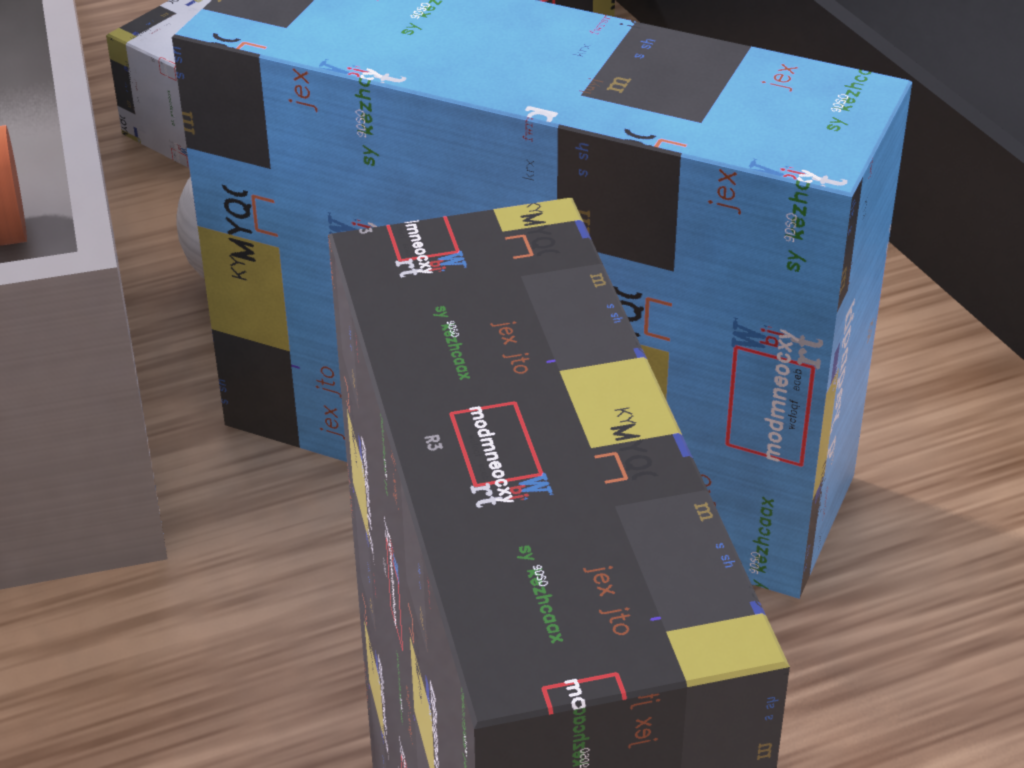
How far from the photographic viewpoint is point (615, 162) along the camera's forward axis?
54.9 cm

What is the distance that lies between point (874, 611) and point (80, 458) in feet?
0.831

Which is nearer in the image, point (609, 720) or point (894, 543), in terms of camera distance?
point (609, 720)

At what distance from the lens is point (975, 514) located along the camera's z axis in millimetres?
656

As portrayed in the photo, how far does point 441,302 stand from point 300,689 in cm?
21.8

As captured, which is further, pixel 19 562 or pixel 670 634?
pixel 19 562

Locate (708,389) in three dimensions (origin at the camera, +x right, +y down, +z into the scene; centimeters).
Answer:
(5.9, 0.2, 58.7)

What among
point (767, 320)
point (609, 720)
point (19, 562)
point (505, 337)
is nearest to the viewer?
point (609, 720)

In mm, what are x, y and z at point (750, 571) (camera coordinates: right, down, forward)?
(76, 60, 628)

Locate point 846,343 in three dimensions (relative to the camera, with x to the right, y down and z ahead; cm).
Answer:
(9.9, -1.2, 58.0)

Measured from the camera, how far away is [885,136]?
1.801 ft

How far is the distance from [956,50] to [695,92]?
348mm

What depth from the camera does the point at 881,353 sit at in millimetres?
719

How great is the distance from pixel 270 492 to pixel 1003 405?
0.259 m

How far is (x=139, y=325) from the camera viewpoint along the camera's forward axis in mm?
734

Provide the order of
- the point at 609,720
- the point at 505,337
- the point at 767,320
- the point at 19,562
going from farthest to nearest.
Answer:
the point at 19,562 > the point at 767,320 > the point at 505,337 > the point at 609,720

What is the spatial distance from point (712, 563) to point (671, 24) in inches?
21.57

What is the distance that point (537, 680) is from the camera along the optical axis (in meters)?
0.340

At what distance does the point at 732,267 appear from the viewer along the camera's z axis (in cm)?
55.5

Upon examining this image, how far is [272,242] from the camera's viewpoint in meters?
0.625

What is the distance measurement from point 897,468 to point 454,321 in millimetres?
299

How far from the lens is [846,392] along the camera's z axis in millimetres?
605

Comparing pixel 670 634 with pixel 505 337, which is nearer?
pixel 670 634
